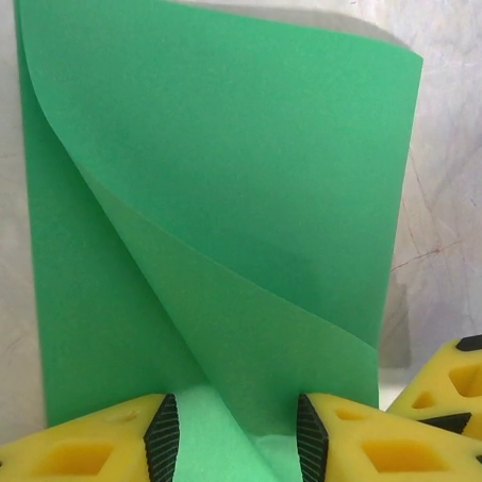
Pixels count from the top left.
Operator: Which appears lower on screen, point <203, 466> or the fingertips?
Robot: point <203, 466>
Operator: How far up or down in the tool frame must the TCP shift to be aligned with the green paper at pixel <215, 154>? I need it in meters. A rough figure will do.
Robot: 0.05 meters up
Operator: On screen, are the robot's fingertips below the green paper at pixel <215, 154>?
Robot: yes
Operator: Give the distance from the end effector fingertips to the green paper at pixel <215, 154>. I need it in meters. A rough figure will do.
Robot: 0.06 meters
